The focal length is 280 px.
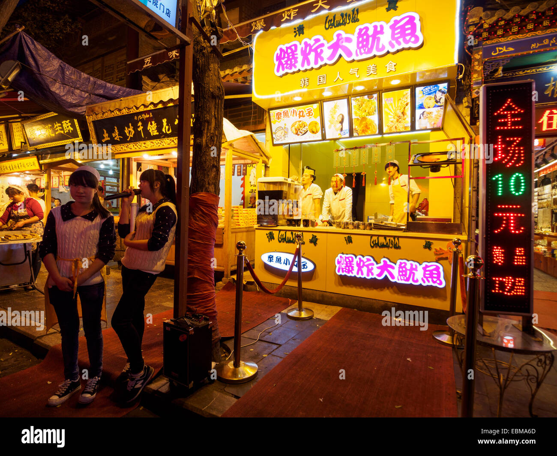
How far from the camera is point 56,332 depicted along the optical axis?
172 inches

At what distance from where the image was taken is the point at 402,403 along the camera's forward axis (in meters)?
2.82

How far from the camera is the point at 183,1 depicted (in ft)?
9.82

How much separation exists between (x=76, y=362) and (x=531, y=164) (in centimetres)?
501

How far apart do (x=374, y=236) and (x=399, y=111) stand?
3143mm

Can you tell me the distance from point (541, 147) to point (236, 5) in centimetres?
1262

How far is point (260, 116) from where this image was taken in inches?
387

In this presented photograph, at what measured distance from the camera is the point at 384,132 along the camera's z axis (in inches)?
265

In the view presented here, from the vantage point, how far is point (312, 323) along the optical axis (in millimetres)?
5000

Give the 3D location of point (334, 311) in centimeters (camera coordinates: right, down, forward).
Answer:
(112, 166, 562)

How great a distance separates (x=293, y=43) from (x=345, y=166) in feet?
11.2

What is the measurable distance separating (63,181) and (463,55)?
14.3 meters

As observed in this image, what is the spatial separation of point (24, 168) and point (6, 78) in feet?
16.0

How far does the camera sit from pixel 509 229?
2.77 m

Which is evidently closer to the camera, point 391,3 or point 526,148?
point 526,148

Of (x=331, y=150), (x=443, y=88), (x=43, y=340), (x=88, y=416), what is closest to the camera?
(x=88, y=416)

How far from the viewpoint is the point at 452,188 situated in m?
6.40

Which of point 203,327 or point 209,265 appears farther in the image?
point 209,265

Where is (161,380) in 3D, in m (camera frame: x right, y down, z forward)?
(-1.30, 1.69, 3.14)

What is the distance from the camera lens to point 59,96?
24.7ft

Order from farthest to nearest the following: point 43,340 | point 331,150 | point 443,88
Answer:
point 331,150, point 443,88, point 43,340

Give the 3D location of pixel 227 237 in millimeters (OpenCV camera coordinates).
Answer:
(-1365, 253, 7629)

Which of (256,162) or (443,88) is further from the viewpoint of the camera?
(256,162)
